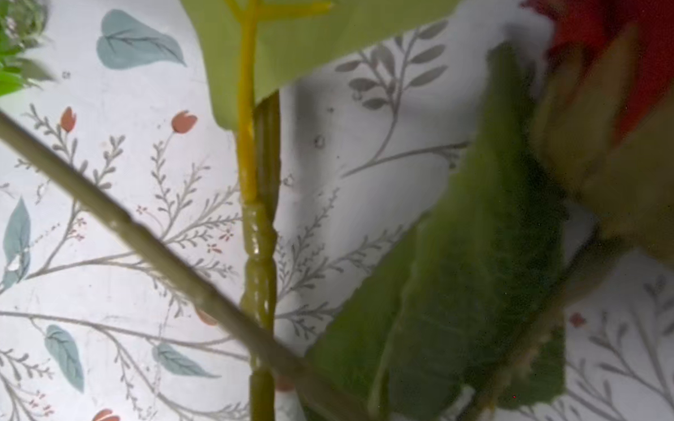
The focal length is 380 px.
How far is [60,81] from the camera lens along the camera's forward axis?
12.7 cm

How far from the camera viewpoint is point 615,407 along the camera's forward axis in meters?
0.103

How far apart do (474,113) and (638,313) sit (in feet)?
0.219

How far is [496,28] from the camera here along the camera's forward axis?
0.115 meters

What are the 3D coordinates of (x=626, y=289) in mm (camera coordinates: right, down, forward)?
(77, 20, 106)

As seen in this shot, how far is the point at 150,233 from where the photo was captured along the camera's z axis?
115 mm

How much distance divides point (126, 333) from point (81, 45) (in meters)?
0.092

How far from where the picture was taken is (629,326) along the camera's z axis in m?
0.105

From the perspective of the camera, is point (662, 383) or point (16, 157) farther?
point (16, 157)

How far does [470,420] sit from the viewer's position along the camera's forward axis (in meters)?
0.094

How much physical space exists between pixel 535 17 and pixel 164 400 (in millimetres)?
153

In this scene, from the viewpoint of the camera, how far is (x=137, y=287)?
0.388 ft

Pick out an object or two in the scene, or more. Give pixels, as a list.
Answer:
- yellow-green stem (260, 296)
- thinner olive stem (141, 243)

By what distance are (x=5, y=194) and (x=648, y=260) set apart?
200mm

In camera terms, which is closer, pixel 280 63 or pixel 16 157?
pixel 280 63

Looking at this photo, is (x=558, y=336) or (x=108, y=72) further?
(x=108, y=72)

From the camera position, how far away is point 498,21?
0.115 metres

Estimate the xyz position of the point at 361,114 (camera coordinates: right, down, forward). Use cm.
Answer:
(0.7, -2.6, 11.6)
